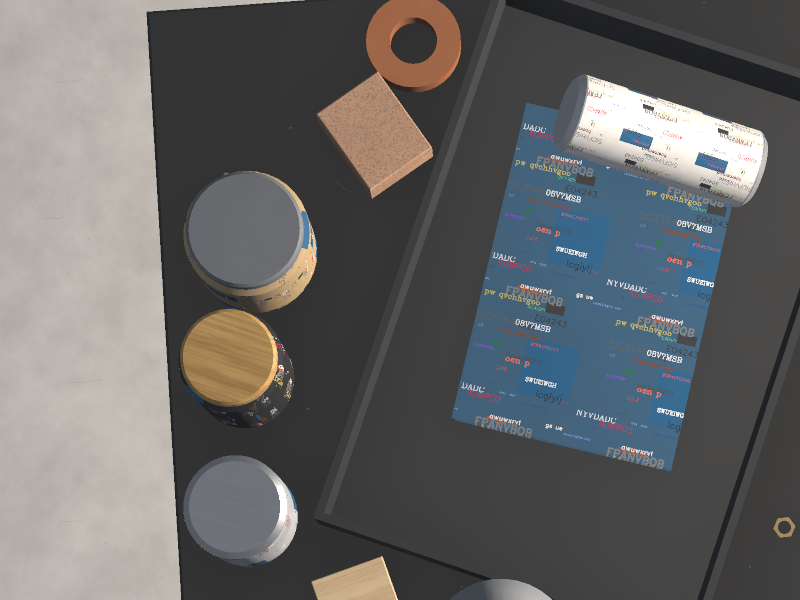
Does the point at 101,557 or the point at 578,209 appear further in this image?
the point at 101,557

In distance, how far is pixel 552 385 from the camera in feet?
7.083

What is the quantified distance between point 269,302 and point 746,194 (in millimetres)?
322

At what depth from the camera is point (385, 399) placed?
217.5cm

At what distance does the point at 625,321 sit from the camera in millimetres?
2163

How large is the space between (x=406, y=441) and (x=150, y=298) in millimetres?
968

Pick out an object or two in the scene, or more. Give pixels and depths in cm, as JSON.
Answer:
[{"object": "jar", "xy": [236, 368], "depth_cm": 203.3}, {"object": "can", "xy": [660, 141], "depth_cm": 210.8}]

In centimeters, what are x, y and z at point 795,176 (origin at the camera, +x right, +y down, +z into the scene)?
(26.7, -8.3, 218.5)

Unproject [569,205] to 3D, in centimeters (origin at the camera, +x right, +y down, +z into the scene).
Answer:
(11.4, -6.3, 217.3)

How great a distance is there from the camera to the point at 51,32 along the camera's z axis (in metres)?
3.138

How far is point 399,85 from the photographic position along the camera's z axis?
218.6 centimetres

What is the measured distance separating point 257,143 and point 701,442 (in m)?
0.362

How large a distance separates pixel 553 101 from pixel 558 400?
20.5cm

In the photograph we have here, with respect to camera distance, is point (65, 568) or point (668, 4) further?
point (65, 568)

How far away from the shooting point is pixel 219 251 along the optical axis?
6.807 ft

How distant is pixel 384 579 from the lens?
2.138 m

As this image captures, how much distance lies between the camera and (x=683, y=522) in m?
2.159

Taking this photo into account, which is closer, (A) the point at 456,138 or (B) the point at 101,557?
(A) the point at 456,138
